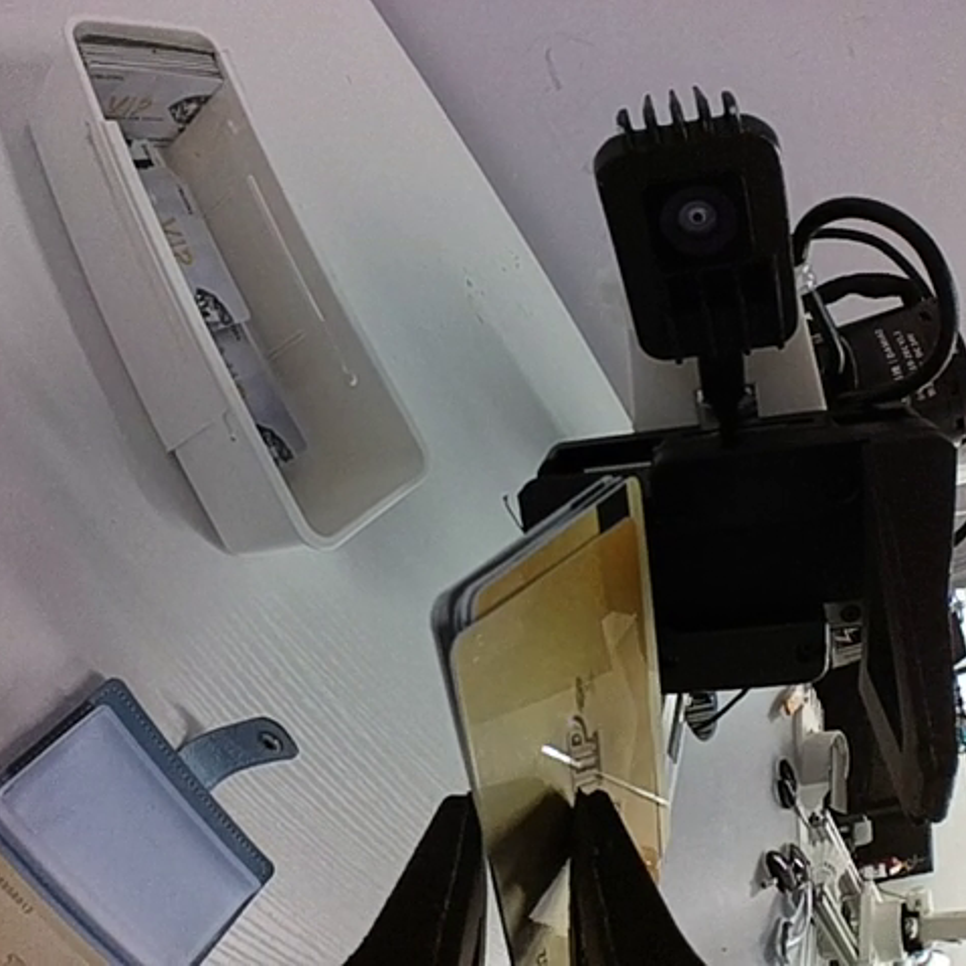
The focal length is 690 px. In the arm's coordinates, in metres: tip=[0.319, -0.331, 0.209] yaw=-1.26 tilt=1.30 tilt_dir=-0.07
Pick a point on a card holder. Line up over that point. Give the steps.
Card holder: pixel (106, 819)
Where the gripper would land: (522, 825)
Offset right in the image ~ 0.008 m (measured parallel to the ground, though from here the point appears left of the landing spot)
Offset up in the image ~ 0.005 m
Image right, in the arm's axes = (cos(yaw), sin(yaw)) = (cos(-1.26), sin(-1.26)) = (0.306, -0.952)
Image up, in the arm's axes = (-sin(yaw), cos(yaw)) = (0.952, 0.306)
Move = offset right * image right + offset up * image up = 0.008 * (0.306, -0.952) + 0.005 * (0.952, 0.306) = (0.007, -0.006) m
Goal = tip + move = (0.319, -0.331) + (0.007, -0.006) = (0.326, -0.337) m
Length of the move = sqrt(0.007**2 + (-0.006)**2) = 0.009 m
Lined up to begin with (within 0.02 m)? 0.009 < 0.02, so yes
